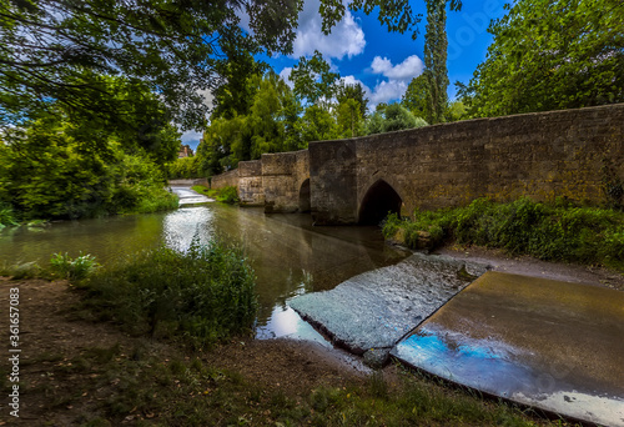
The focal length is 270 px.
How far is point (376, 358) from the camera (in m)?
3.035
